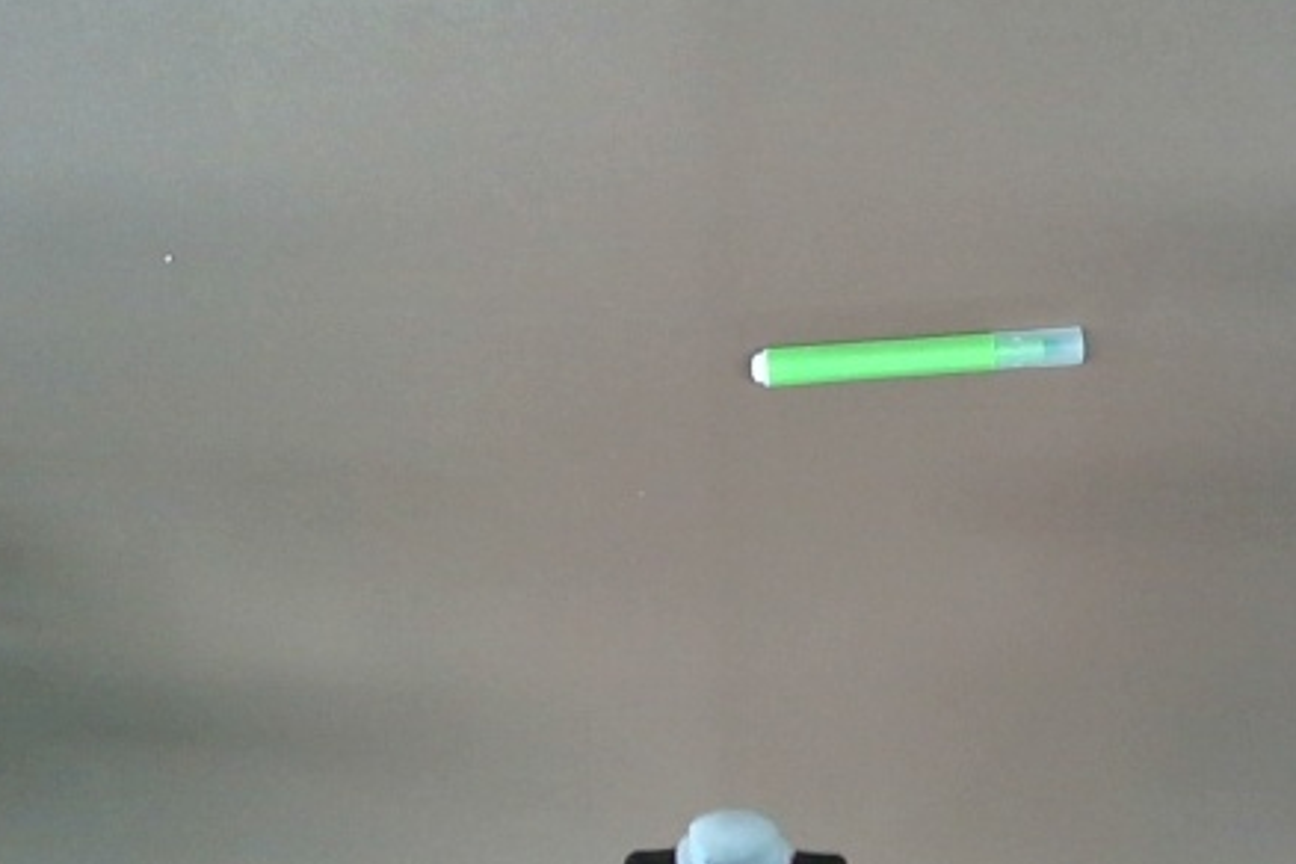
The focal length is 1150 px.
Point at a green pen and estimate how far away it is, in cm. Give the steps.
Location: (800, 365)
Opposite edges: (752, 369), (1082, 345)
Size in pixels = √((1082 - 752)² + (369 - 345)²) = 331 px
True size ≈ 13.4 cm
Depth = focal length × true size / size in pixels = 1150 × 13.4 / 331 = 46.6 cm
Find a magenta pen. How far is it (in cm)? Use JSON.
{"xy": [735, 853], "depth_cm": 14.6}
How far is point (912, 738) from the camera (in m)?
0.540
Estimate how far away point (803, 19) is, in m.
0.421
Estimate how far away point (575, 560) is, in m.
0.512
